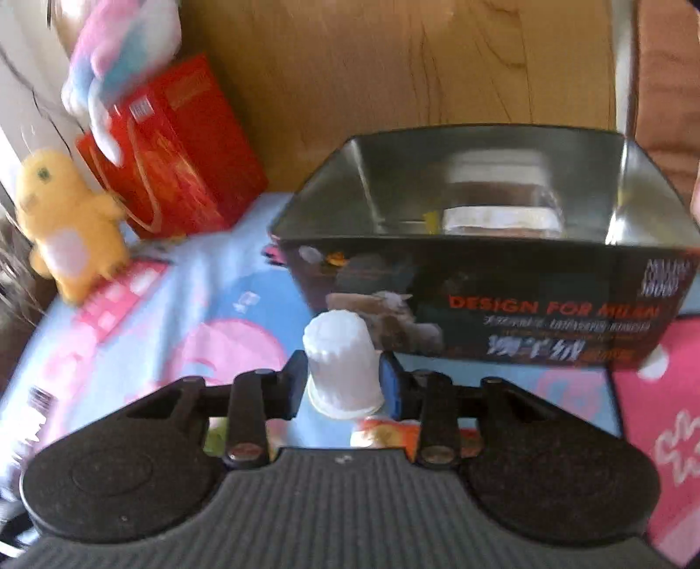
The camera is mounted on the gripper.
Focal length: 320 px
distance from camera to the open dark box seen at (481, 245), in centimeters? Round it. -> 10 cm
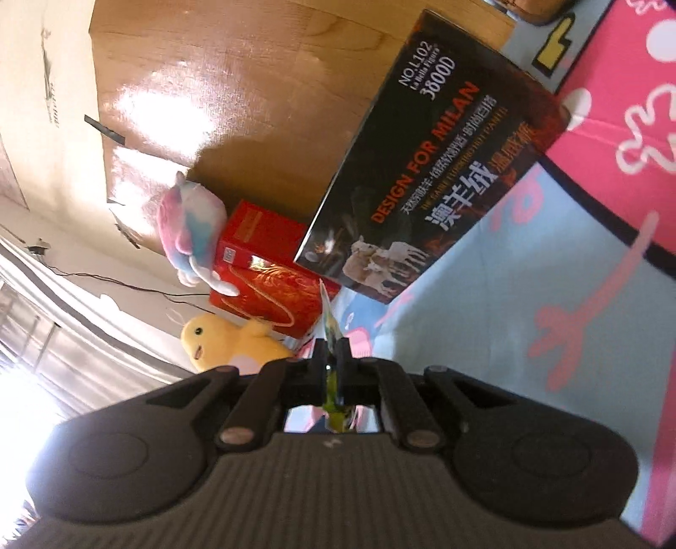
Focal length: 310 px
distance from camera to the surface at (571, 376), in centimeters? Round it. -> 7 cm
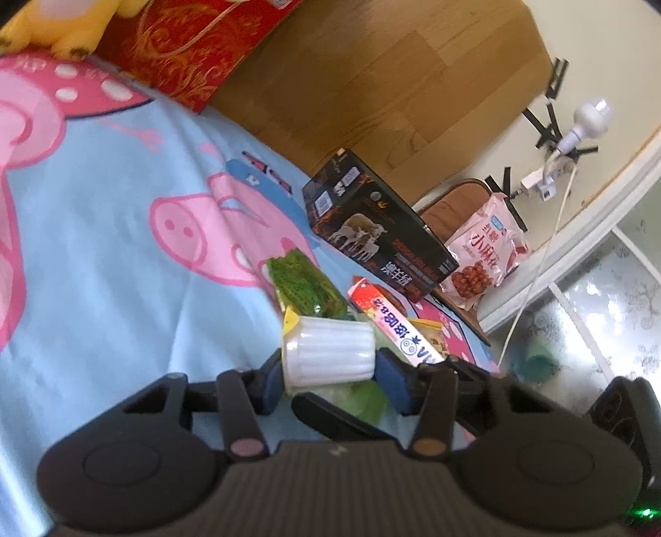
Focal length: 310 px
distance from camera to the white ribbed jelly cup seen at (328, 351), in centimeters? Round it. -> 13 cm
